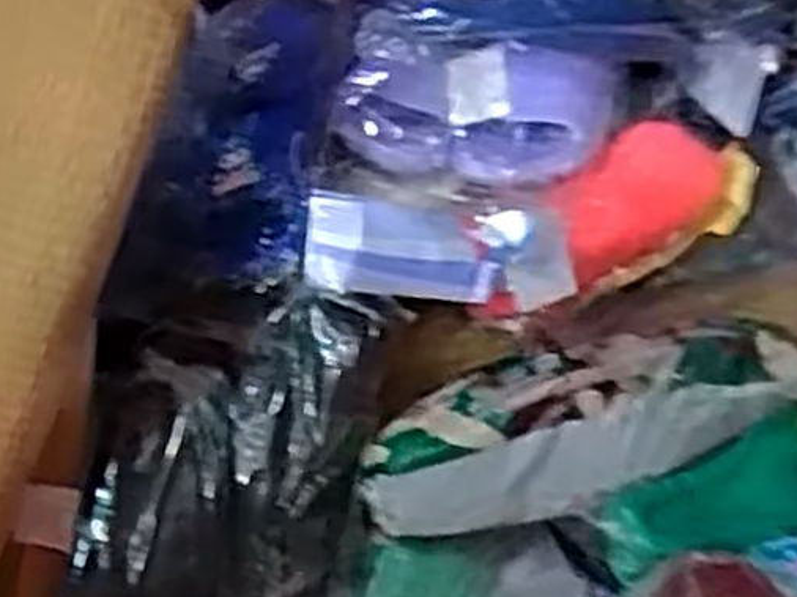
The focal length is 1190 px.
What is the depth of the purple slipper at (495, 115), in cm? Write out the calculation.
Edge pixels: (333, 115), (619, 115)
Physical size parallel to the image plane ≈ 20.8 cm
Apparent size = 619 − 333 = 286 px
Depth = focal length × physical size ÷ apparent size = 1190 × 20.8 ÷ 286 = 86.5 cm
